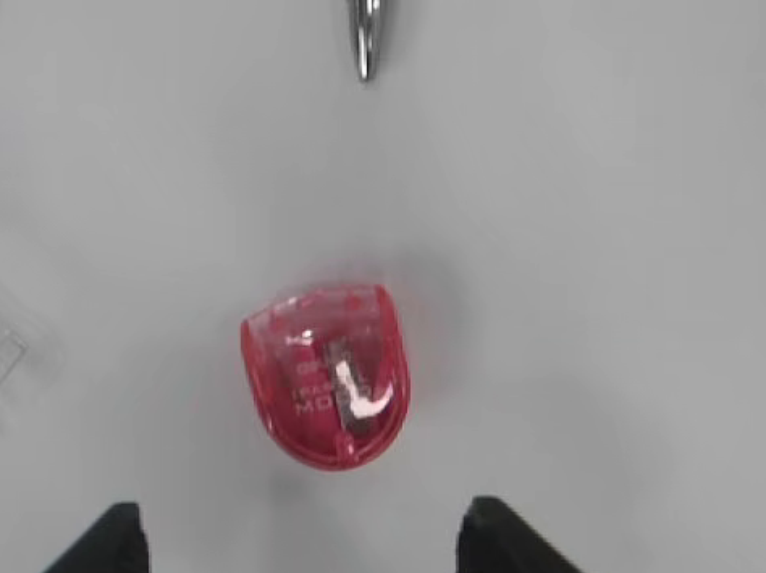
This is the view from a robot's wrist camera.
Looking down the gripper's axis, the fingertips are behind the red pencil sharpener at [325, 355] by 0.06 m.
